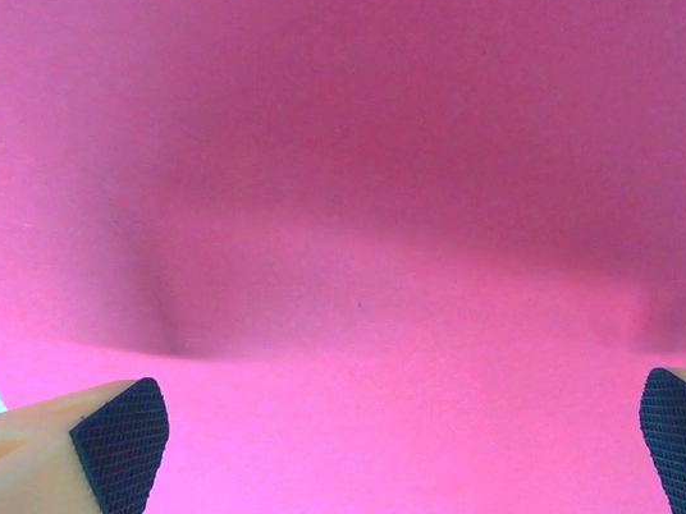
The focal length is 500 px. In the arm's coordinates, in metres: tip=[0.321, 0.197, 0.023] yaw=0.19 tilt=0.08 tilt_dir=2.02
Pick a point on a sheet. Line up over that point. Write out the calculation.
Sheet: pixel (396, 156)
Where the gripper would land: (403, 349)
Gap right in the picture ≈ -0.001 m
Gap up in the picture ≈ 0.043 m
Picture right, in the arm's axes = (cos(yaw), sin(yaw)) = (cos(0.19), sin(0.19)) = (0.982, 0.189)
Picture up, in the arm's axes = (-sin(yaw), cos(yaw)) = (-0.189, 0.982)
Move = gap right · picture right + gap up · picture up = -0.001 · (0.982, 0.189) + 0.043 · (-0.189, 0.982) = (-0.009, 0.042) m
New position = tip + move = (0.321, 0.197) + (-0.009, 0.042) = (0.312, 0.239) m
Length of the move = √((-0.009)² + 0.042²) = 0.043 m
Lined up before moving (within 0.02 m)? 0.043 ≥ 0.02, so no
